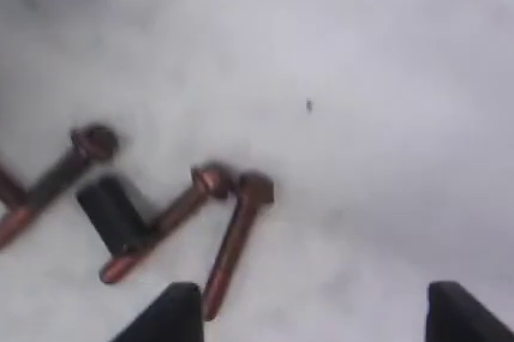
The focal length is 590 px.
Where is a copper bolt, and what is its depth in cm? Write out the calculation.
Location: (256, 187)
Edges: (215, 317), (261, 174)
Size in pixels = √((261 − 215)² + (317 − 174)²) = 150 px
Physical size ≈ 7.4 cm
Distance from the camera = focal length × physical size / size in pixels = 590 × 7.4 / 150 = 29.1 cm
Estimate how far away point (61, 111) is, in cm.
27.1
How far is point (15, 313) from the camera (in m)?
0.28
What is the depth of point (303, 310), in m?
0.29
